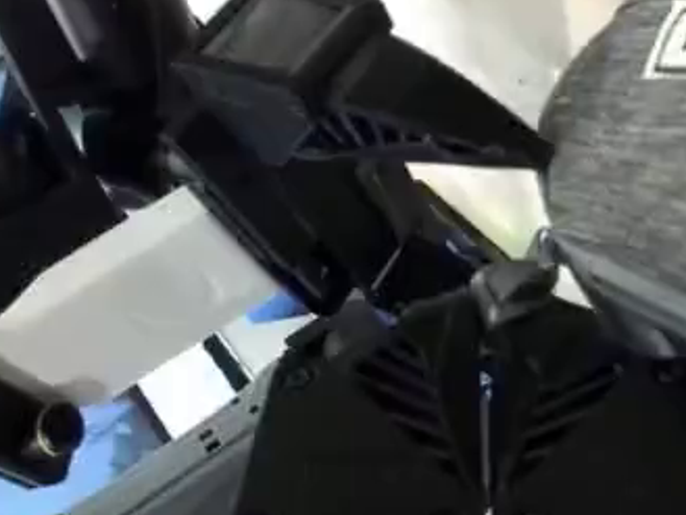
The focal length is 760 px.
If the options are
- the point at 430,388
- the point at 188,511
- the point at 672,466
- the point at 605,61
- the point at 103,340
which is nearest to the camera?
the point at 672,466

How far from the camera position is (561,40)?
0.963 ft

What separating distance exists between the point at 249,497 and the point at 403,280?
0.616ft

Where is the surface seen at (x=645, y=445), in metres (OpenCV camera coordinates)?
(0.050, 0.032, 0.121)

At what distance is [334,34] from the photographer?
205 mm

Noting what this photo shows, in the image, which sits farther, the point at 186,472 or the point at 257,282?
the point at 186,472

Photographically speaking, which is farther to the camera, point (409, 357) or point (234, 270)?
point (234, 270)

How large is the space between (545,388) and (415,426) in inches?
1.03

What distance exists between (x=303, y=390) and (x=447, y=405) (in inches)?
1.07

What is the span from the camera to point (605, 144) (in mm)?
182

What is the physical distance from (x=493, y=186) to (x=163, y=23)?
219mm

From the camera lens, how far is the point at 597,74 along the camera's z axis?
0.648 feet

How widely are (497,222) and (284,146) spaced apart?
264 millimetres

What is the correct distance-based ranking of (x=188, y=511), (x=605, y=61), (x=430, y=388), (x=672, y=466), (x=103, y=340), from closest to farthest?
(x=672, y=466) → (x=430, y=388) → (x=605, y=61) → (x=103, y=340) → (x=188, y=511)

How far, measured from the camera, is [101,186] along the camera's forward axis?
315mm

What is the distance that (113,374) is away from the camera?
294mm

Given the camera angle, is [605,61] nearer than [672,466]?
No

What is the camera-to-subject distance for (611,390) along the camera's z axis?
136 mm

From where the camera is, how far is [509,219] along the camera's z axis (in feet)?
1.488

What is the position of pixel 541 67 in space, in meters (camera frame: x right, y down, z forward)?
(0.084, -0.082, 0.318)

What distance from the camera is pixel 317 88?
8.03 inches

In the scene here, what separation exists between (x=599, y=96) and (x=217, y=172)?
0.130m

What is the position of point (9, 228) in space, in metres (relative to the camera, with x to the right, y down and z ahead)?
(-0.118, -0.011, 0.302)
